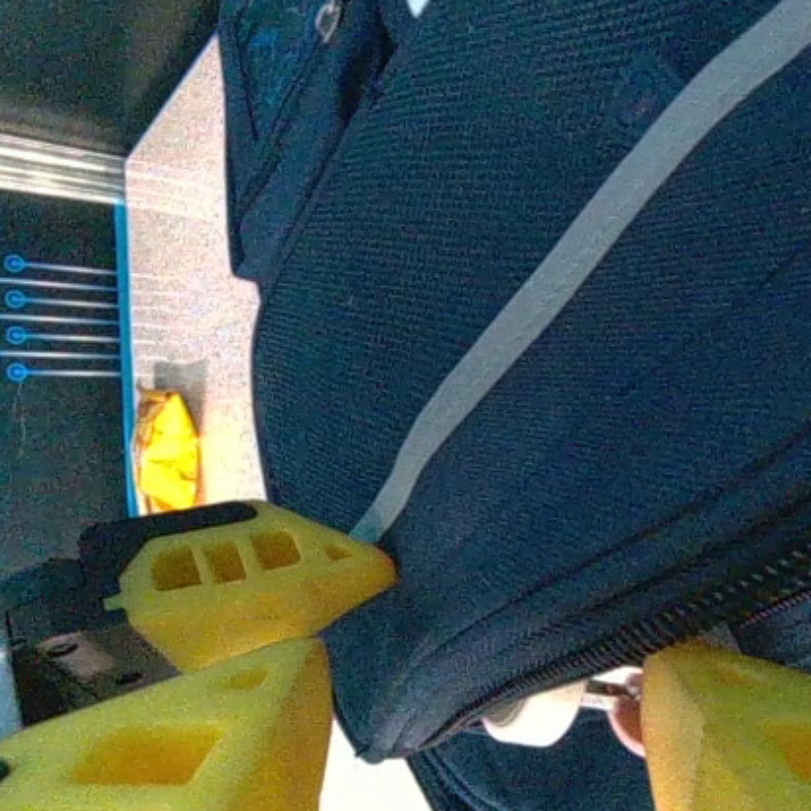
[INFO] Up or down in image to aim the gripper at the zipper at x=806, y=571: Up.
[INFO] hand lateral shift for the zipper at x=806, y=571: Right by 36 mm.
